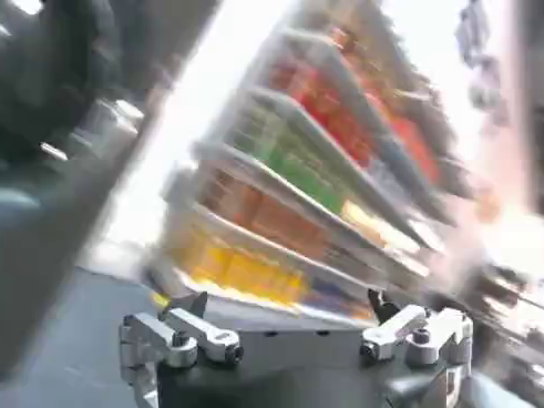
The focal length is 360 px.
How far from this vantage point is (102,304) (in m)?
0.865

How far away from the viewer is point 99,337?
0.737 metres

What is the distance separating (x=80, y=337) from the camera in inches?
27.75

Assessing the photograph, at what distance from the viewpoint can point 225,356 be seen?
0.125m

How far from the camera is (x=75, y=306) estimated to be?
2.613ft

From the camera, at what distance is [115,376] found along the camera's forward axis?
0.653 m
